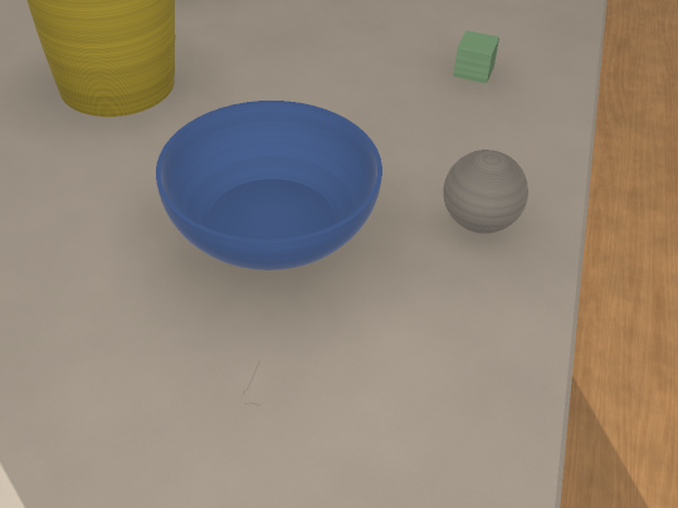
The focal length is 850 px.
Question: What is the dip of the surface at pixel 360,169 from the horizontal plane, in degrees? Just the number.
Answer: 67

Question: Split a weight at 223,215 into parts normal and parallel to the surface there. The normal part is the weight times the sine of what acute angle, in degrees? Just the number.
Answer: 90

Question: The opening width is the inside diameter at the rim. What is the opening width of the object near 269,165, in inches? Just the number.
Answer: 4

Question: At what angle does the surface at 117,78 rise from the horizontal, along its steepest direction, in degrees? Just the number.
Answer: 84

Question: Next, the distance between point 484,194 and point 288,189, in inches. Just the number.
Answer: 4

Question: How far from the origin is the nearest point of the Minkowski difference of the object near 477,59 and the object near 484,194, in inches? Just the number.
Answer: 4

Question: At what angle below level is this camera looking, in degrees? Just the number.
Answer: 45

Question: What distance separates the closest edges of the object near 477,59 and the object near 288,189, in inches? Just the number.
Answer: 5

